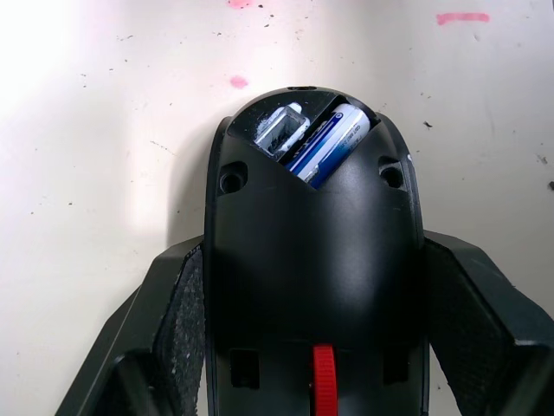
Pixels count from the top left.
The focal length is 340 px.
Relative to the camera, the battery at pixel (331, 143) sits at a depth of 0.094 meters.
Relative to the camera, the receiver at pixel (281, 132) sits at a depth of 0.096 meters.
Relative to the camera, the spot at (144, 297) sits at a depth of 0.064 meters.
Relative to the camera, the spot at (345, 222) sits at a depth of 0.083 meters.
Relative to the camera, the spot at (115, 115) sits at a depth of 0.118 meters.
